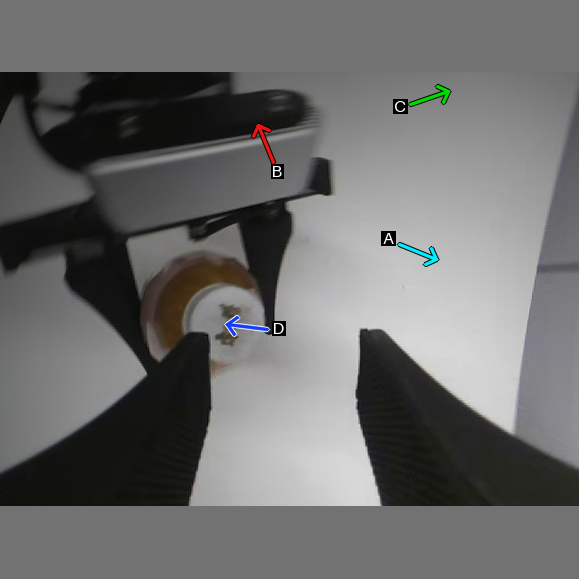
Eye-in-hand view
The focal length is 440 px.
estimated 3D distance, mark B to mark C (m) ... 0.462
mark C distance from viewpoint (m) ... 0.529
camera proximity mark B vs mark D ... mark B
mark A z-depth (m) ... 0.494
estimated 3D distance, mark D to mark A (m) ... 0.369
